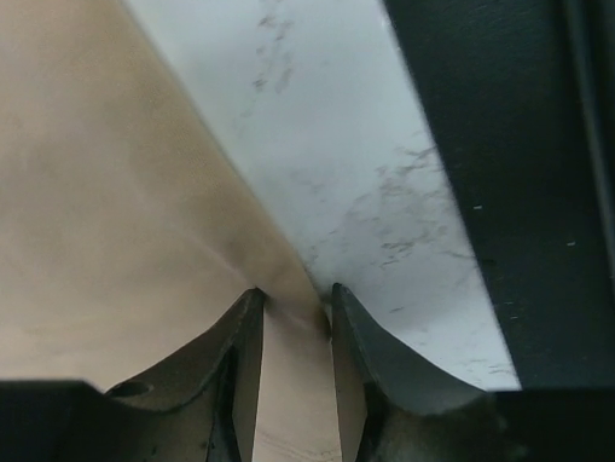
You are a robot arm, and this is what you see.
distance from camera to the cloth at pixel x=90, y=163? 0.134 metres
Tell me how far it is between the surface at x=572, y=13 and the cloth at pixel x=90, y=163. 0.126 metres
Is the surface at x=557, y=263 at less than 0.07 metres from the camera? True or false? false
